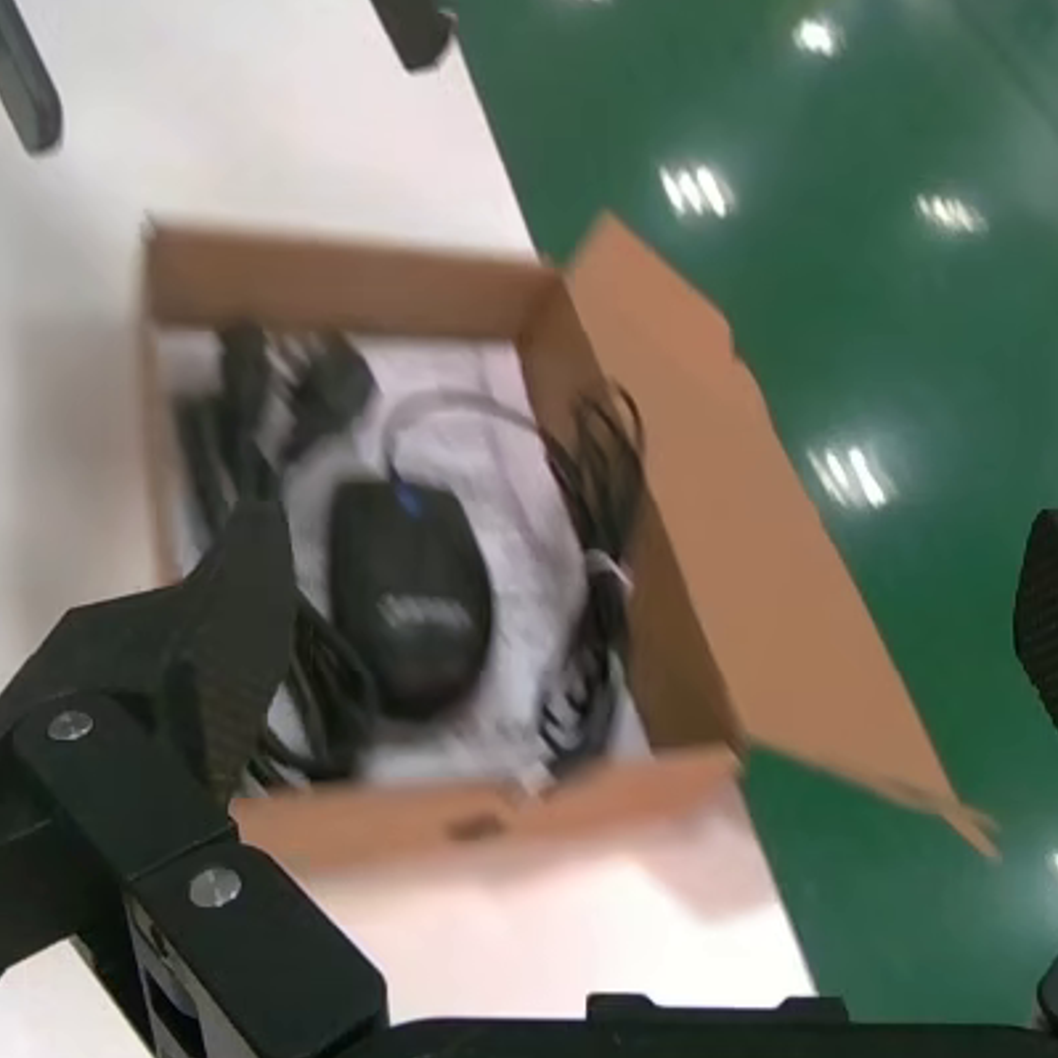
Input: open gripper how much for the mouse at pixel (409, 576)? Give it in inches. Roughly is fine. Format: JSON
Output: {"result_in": 2}
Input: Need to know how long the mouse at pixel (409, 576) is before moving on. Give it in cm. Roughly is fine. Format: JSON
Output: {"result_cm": 8}
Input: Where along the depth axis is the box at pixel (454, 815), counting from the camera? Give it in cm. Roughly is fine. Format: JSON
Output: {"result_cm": 34}
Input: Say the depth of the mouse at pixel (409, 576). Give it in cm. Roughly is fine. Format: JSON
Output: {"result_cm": 39}
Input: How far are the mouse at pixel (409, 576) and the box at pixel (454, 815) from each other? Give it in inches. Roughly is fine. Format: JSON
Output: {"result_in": 3}
